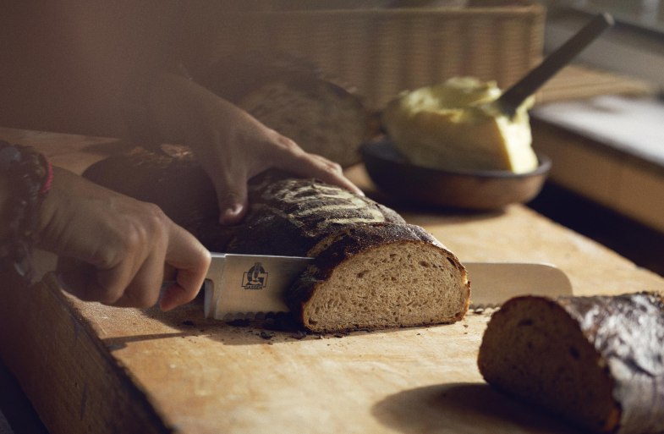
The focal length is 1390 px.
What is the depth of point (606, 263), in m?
1.106
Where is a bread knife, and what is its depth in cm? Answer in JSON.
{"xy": [279, 273], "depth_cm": 92.8}
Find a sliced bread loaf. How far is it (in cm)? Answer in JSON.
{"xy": [315, 227], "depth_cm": 95.5}
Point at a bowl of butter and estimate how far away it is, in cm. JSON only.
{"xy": [455, 148], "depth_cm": 117.1}
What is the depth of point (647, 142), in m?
1.307
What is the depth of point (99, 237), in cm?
80.5
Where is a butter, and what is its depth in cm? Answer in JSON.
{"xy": [459, 128], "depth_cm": 116.4}
